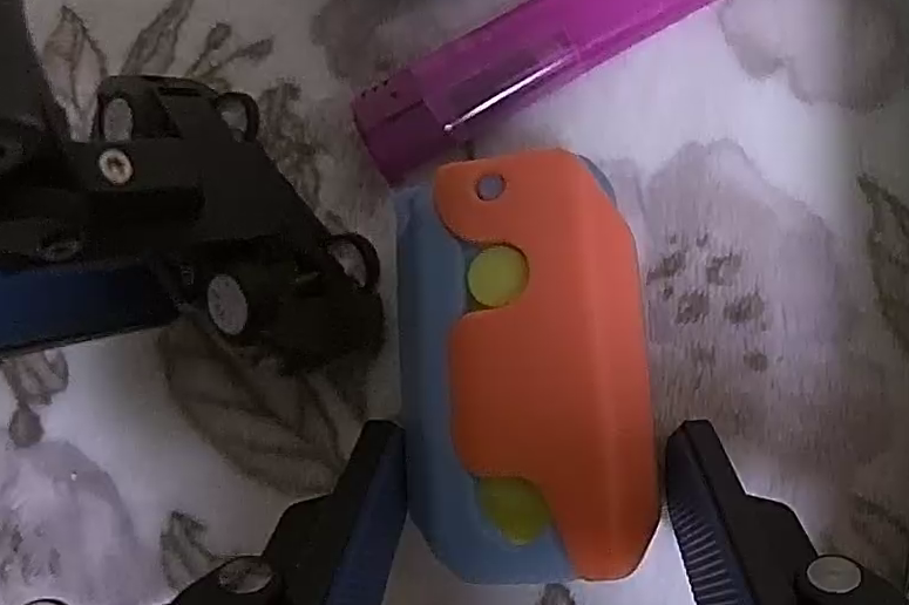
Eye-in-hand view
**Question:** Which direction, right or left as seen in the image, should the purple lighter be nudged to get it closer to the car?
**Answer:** left

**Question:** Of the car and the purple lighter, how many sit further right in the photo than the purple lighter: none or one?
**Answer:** none

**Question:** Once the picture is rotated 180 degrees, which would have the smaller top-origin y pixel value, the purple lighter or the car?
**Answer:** the car

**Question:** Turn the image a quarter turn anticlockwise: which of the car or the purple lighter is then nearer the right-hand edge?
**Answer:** the car

